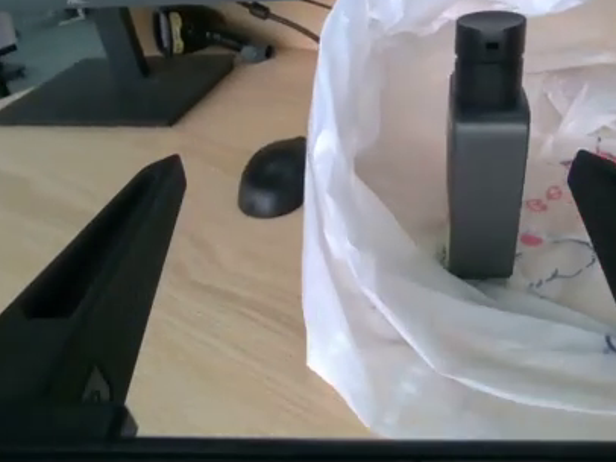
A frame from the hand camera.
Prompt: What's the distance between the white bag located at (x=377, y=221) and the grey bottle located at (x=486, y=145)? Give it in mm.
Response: 64 mm.

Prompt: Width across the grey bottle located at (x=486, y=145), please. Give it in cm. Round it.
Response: 4 cm.

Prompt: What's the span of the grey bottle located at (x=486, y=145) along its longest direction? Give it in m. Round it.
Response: 0.14 m.

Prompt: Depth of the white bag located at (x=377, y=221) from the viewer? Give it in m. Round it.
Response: 0.25 m.

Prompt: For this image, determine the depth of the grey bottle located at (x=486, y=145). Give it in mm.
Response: 236 mm.

